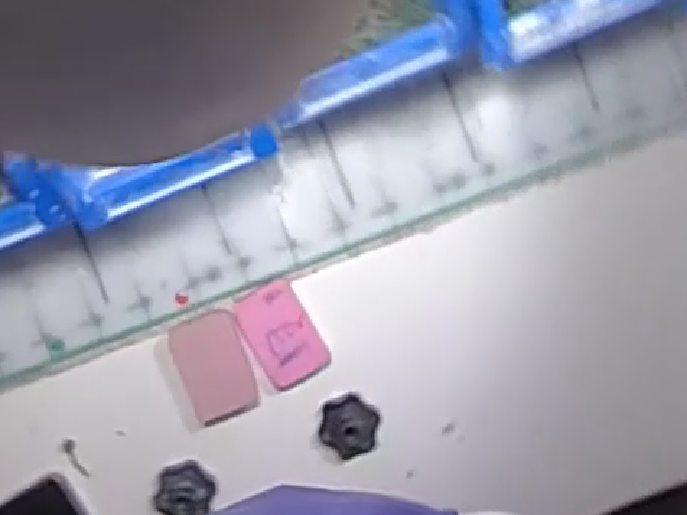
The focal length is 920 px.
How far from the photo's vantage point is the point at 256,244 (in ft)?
2.125

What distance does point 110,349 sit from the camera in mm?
661

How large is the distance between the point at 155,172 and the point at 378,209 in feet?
0.635

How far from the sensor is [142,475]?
26.42 inches

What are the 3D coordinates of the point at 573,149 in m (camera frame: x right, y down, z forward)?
(0.163, -0.077, 0.657)

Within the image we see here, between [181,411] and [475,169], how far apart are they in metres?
0.276

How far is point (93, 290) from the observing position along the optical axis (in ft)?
2.137

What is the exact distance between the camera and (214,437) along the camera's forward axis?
674mm

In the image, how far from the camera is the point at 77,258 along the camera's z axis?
650 mm

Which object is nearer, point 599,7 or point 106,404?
point 599,7

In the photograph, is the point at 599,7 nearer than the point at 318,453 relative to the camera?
Yes

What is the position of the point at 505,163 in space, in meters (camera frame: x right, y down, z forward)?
(0.115, -0.067, 0.656)

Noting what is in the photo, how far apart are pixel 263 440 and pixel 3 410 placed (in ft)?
0.624

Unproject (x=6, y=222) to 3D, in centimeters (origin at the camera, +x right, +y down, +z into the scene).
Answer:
(-19.2, -2.0, 51.2)

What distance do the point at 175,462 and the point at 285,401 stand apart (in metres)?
0.091

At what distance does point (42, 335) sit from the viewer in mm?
644

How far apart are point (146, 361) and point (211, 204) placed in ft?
0.408

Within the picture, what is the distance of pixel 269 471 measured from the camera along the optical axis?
0.676 metres

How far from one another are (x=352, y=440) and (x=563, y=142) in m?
0.259

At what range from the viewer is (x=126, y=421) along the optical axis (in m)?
0.671
